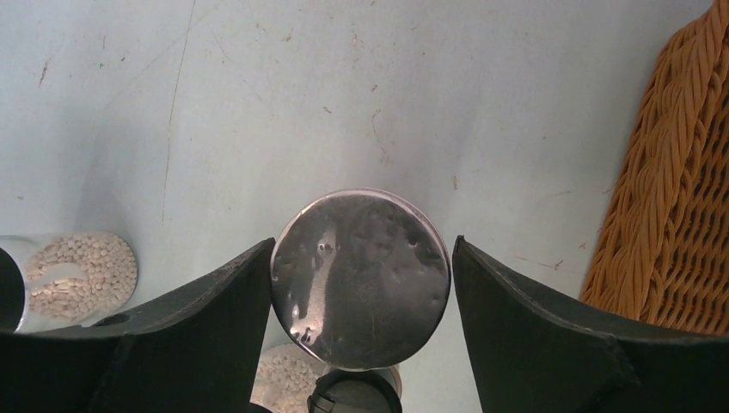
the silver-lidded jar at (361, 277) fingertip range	0.04 meters
